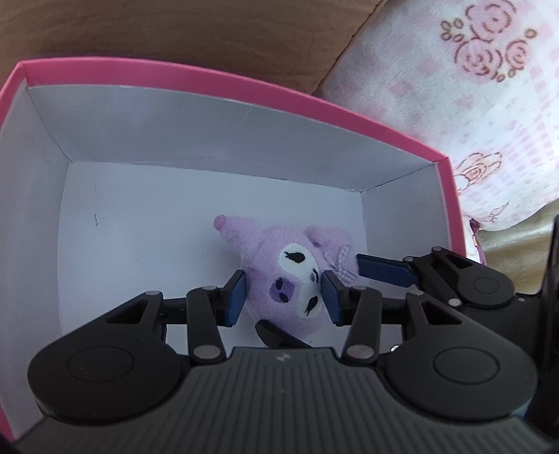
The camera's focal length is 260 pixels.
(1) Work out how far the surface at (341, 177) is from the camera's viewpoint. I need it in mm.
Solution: Around 223 millimetres
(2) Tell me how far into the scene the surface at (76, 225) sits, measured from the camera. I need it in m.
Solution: Around 0.142 metres
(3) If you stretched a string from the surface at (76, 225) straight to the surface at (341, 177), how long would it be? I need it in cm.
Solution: Around 21.6 centimetres
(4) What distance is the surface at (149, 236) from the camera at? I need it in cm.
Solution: Around 16.7 centimetres
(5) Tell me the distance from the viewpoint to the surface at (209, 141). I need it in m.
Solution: Around 0.151 metres
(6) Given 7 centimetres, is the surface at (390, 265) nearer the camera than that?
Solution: Nope
